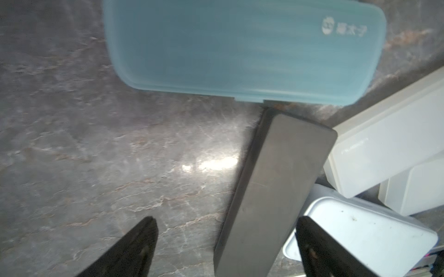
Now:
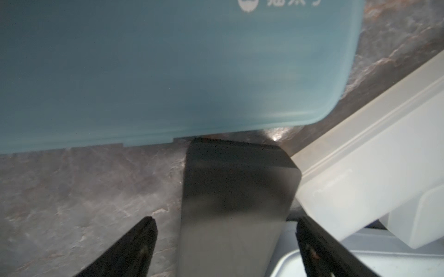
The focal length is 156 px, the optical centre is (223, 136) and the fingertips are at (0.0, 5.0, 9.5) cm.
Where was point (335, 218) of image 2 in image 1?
[352, 175]
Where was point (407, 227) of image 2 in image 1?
[399, 196]
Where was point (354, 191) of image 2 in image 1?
[367, 156]
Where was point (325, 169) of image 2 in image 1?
[352, 135]
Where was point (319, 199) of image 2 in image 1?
[345, 157]
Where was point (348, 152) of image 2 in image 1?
[367, 126]
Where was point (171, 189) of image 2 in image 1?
[242, 142]
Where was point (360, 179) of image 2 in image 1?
[372, 147]
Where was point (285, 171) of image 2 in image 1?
[328, 131]
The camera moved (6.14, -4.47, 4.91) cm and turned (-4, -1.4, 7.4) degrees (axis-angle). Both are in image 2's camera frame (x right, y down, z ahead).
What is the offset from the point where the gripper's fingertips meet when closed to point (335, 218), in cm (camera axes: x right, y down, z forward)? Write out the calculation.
Same point in image 1: (352, 175)
Lens distortion: small
Without the rotation = (352, 175) rotated by (4, 1.4, -7.4) degrees = (360, 147)
Parallax in y = 147 - 218 = -71 px
Pixels from centre = 147 - 136 = 11 px
Depth = (focal length × move down - pixels from centre × move ahead) / parallax = (156 × (-4.47) - 11 × 4.91) / (-71) = (-697.32 - 54.01) / (-71) = -751.33 / (-71) = 10.6 cm
Right of the camera ≈ 7.6 cm
Down from the camera ≈ 5.3 cm
Offset = (right, down, depth) - fingertips = (7.6, 5.3, 10.6) - (0.0, 5.0, 9.5) = (7.6, 0.3, 1.1) cm
Between the fingers? no
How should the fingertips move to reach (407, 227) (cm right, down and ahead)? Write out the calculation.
Same point in image 1: (399, 196)
Lens distortion: small
Without the rotation = (399, 196) rotated by (4, 1.4, -7.4) degrees = (410, 162)
Parallax in y = 162 - 227 = -65 px
Pixels from centre = 162 - 136 = 26 px
Depth = (focal length × move down - pixels from centre × move ahead) / parallax = (156 × (-4.47) - 26 × 4.91) / (-65) = (-697.32 - 127.66) / (-65) = -824.98 / (-65) = 12.7 cm
Right of the camera ≈ 15.0 cm
Down from the camera ≈ 7.0 cm
Offset = (right, down, depth) - fingertips = (15.0, 7.0, 12.7) - (0.0, 5.0, 9.5) = (15.0, 2.0, 3.2) cm
Between the fingers? no
